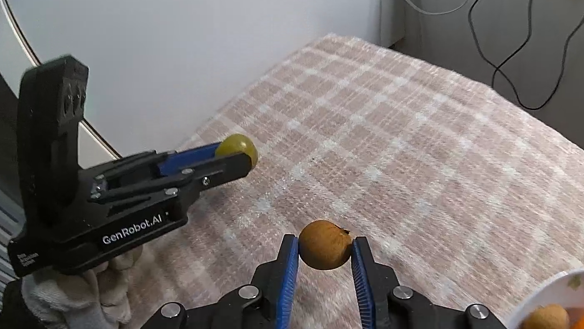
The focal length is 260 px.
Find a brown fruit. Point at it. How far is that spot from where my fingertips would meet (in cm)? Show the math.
Where the fingertips would meet: at (323, 249), depth: about 12.9 cm
Brown fruit: at (325, 245), depth: about 11.9 cm
Forward = object depth - fingertip depth = 11.9 - 12.9 = -1.0 cm
Right of the fingertips: about 0.1 cm
Down from the fingertips: about -0.5 cm
Straight-line distance = sqrt(forward^2 + right^2 + down^2) = sqrt((-1.0)^2 + 0.1^2 + (-0.5)^2) = 1.1 cm
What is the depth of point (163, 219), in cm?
10.6
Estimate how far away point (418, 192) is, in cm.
18.9
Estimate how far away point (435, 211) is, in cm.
17.7
